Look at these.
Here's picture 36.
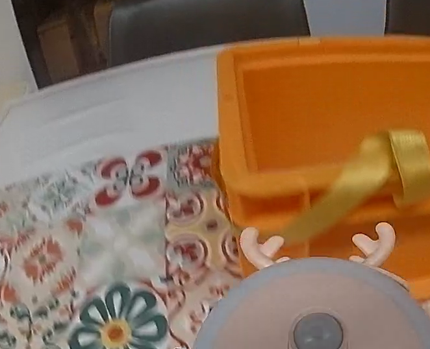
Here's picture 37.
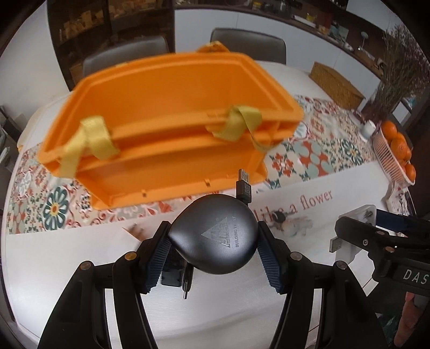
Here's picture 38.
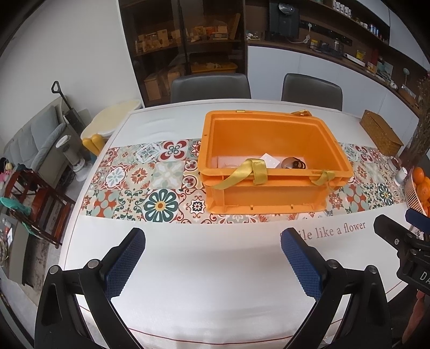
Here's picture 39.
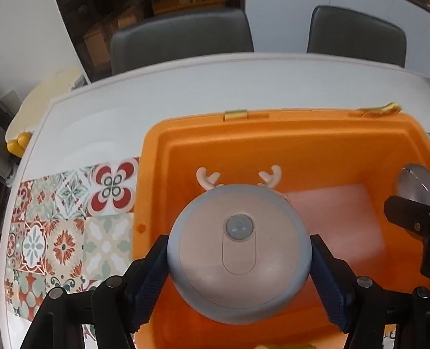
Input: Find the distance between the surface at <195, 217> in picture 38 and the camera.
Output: 0.368m from the camera.
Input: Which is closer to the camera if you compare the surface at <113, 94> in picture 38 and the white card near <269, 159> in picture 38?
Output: The white card near <269, 159> in picture 38 is closest.
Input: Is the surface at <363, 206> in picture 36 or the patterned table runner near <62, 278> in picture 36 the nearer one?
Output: The surface at <363, 206> in picture 36 is nearer.
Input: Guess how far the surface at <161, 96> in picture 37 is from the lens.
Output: 0.262m from the camera.
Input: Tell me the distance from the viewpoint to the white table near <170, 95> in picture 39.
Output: About 0.442m.
